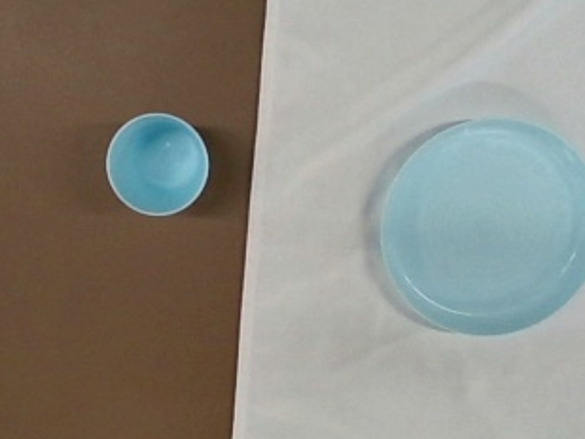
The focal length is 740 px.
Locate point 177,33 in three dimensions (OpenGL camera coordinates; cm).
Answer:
(-9.8, 15.7, -61.5)

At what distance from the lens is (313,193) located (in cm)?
64.0

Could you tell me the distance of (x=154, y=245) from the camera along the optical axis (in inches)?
25.08

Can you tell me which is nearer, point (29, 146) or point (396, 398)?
point (29, 146)

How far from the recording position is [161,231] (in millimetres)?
636

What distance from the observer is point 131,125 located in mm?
591

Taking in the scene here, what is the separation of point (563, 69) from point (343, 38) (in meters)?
0.184

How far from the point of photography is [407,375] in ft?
2.190

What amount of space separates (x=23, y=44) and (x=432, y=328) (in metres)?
0.432

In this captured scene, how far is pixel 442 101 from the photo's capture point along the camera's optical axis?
2.092ft

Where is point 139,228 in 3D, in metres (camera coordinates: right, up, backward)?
(-0.135, -0.008, -0.634)

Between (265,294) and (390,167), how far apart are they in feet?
0.504

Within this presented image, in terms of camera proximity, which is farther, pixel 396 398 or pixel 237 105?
pixel 396 398

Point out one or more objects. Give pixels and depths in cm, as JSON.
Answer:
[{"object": "cup", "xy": [158, 161], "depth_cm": 62.3}]

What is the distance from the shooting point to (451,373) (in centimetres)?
67.0

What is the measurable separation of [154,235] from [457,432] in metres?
0.325

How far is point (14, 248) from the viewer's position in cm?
62.8
